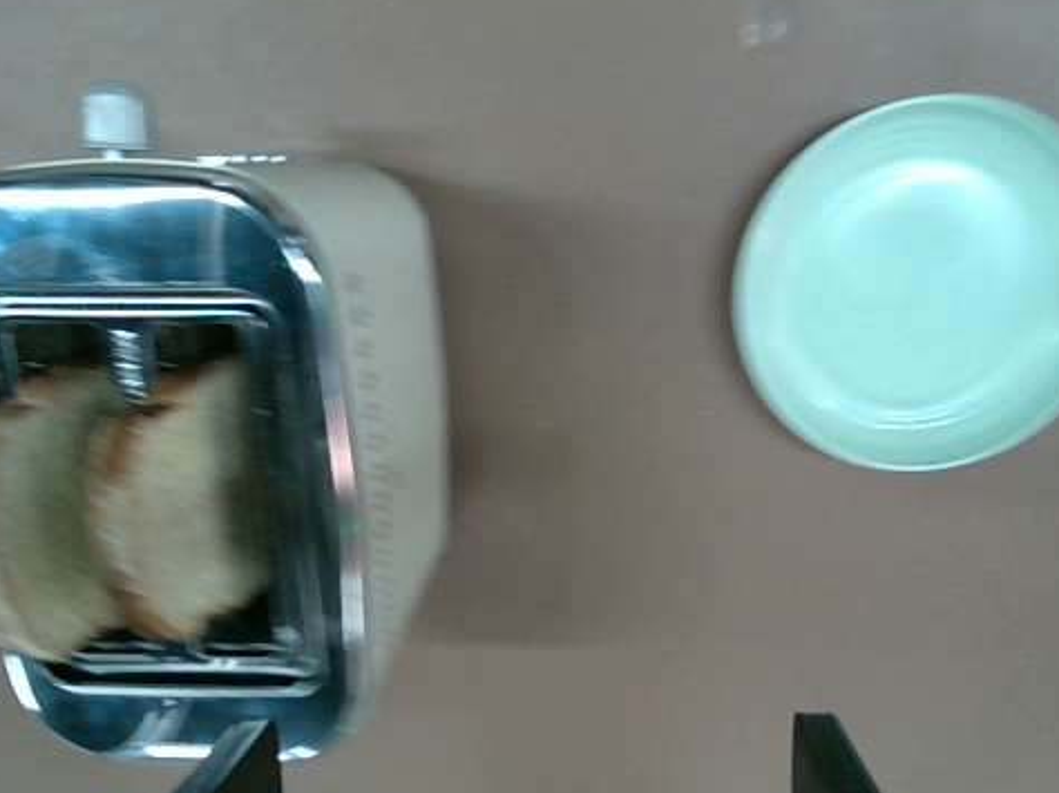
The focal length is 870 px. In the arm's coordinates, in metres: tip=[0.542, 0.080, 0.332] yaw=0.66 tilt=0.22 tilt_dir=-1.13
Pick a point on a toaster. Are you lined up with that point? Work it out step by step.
Toaster: pixel (135, 266)
Where the gripper would land: (607, 337)
Gap right in the picture ≈ -0.159 m
Gap up in the picture ≈ 0.069 m
Picture right, in the arm's axes = (cos(yaw), sin(yaw)) = (cos(0.66), sin(0.66)) = (0.790, 0.613)
Picture up, in the arm's axes = (-sin(yaw), cos(yaw)) = (-0.613, 0.790)
Move = gap right × picture right + gap up × picture up = -0.159 × (0.790, 0.613) + 0.069 × (-0.613, 0.790) = (-0.168, -0.043) m
New position = tip + move = (0.542, 0.080) + (-0.168, -0.043) = (0.374, 0.037) m
Distance to move = √((-0.168)² + (-0.043)²) = 0.173 m
Lined up (within 0.02 m)? 0.173 ≥ 0.02, so no
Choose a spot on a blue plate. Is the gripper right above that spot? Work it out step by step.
Blue plate: pixel (935, 266)
Where the gripper would land: (607, 337)
Gap right in the picture ≈ 0.178 m
Gap up in the picture ≈ 0.039 m
Picture right, in the arm's axes = (cos(yaw), sin(yaw)) = (cos(0.66), sin(0.66)) = (0.790, 0.613)
Picture up, in the arm's axes = (-sin(yaw), cos(yaw)) = (-0.613, 0.790)
Move = gap right × picture right + gap up × picture up = 0.178 × (0.790, 0.613) + 0.039 × (-0.613, 0.790) = (0.117, 0.140) m
New position = tip + move = (0.542, 0.080) + (0.117, 0.140) = (0.659, 0.220) m
Distance to move = √(0.117² + 0.140²) = 0.182 m
Lined up (within 0.02 m)? 0.182 ≥ 0.02, so no
